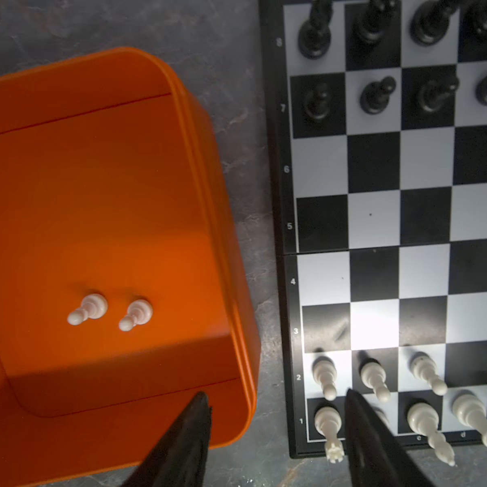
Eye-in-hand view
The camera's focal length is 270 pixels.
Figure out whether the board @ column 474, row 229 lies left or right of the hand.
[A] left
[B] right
B
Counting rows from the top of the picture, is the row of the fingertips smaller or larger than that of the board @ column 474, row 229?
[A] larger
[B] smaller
A
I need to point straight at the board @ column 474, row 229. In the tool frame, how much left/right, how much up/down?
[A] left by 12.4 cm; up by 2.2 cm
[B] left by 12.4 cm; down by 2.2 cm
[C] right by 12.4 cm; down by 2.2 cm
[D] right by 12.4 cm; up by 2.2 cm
D
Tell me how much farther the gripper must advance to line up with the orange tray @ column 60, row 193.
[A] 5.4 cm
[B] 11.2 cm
B
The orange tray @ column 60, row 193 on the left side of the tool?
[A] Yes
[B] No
A
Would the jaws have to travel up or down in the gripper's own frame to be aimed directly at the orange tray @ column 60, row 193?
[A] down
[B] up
B
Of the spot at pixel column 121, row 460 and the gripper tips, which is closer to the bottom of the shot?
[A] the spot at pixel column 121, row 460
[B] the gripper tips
A
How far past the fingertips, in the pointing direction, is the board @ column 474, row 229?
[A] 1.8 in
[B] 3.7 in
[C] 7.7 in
B
